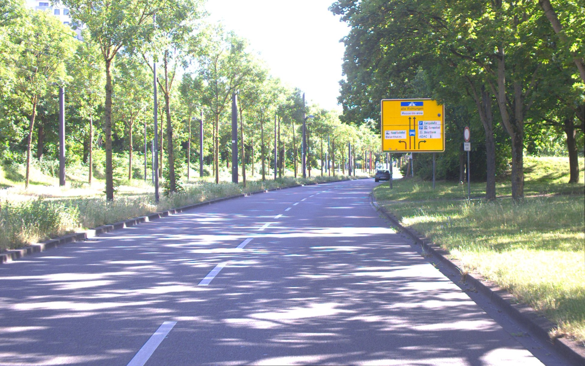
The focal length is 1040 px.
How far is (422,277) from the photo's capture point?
14.2m

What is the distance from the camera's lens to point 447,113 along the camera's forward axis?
5801 centimetres

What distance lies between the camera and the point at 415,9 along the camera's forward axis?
2708cm

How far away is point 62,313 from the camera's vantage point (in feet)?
34.7

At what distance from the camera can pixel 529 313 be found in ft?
32.4

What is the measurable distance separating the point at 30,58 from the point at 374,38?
25250 millimetres

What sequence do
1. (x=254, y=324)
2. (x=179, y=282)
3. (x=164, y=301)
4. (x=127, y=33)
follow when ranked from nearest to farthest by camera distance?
(x=254, y=324)
(x=164, y=301)
(x=179, y=282)
(x=127, y=33)

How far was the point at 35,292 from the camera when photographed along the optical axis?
40.3 feet

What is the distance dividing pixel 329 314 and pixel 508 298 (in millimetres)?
1915

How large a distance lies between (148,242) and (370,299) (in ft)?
29.7

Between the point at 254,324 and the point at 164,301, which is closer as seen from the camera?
the point at 254,324

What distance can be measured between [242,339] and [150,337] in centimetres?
82

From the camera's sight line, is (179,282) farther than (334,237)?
No

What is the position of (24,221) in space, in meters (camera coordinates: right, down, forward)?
(-4.68, 0.74, 18.36)

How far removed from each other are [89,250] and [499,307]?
924 cm

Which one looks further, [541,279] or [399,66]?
[399,66]

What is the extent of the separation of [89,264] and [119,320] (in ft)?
19.3

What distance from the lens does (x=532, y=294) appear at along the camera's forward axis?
10.7 metres

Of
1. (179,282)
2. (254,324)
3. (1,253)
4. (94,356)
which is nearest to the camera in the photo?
(94,356)

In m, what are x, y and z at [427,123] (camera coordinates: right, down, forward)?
(7.65, -3.07, 58.20)

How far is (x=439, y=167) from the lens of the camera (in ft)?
225

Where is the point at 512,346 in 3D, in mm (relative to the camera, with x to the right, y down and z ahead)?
(1905, 1422, 8960)

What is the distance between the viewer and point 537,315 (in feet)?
32.0
